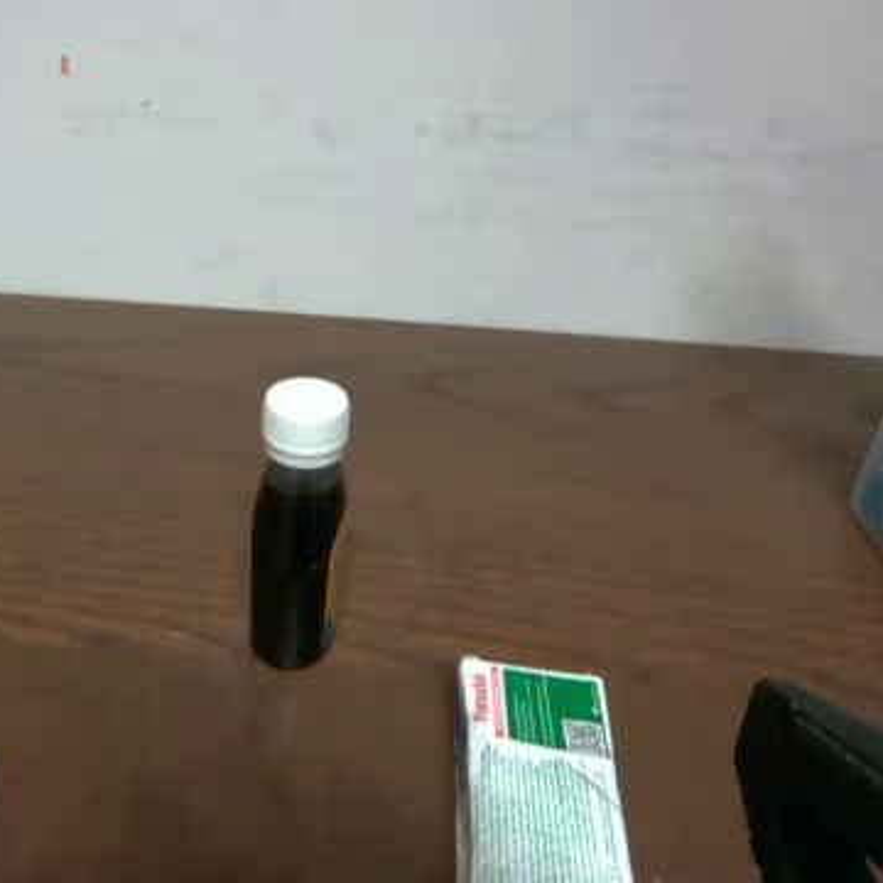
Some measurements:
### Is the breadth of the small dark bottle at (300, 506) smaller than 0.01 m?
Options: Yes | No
No

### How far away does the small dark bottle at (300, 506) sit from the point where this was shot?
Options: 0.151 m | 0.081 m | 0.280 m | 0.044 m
0.280 m

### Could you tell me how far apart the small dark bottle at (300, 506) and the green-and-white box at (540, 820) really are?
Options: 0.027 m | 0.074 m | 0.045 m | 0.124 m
0.124 m

